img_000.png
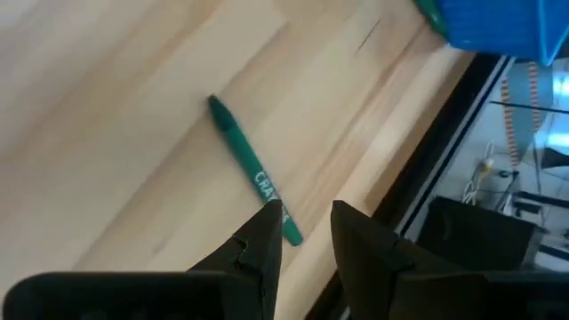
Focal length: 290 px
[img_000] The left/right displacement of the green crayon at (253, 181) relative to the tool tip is 23 millimetres left.
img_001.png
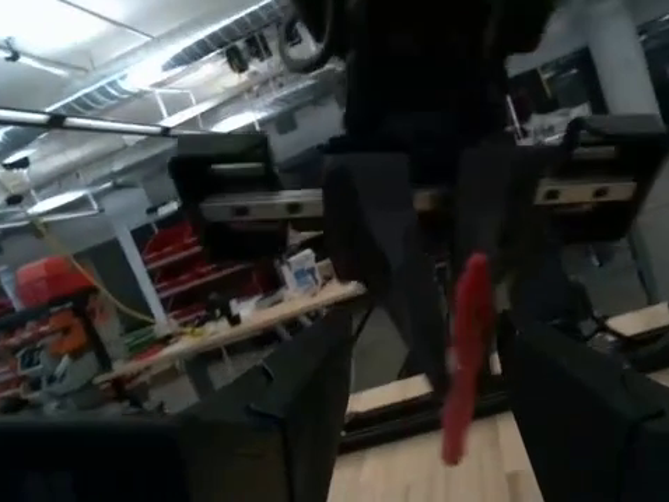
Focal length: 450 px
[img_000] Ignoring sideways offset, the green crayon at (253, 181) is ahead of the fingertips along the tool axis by 24 millimetres.
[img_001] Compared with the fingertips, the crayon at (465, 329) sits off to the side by 7 millimetres right.
